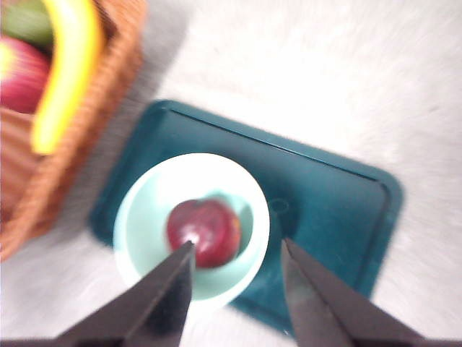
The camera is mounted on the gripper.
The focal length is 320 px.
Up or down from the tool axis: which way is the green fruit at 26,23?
Go up.

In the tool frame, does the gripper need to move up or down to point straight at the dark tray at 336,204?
Shift down.

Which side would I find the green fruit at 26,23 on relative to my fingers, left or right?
Left!

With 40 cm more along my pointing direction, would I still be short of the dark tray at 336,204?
No

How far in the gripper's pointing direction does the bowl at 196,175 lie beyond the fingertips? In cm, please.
16.3 cm ahead.

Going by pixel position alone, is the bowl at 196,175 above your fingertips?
Yes.

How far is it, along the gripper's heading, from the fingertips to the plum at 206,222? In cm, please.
Roughly 11.2 cm ahead of the tips.

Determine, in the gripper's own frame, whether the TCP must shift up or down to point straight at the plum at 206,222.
Go down.

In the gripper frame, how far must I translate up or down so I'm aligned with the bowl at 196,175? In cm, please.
You'd move 3.4 cm down.

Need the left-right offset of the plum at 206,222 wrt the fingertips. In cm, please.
2.4 cm to the left, more or less.

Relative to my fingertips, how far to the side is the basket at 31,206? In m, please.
Just about 0.174 m to the left.

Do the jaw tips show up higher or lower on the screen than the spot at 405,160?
In the photo, the jaw tips appear lower than the spot at 405,160.

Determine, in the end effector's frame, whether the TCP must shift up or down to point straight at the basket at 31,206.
It's down.

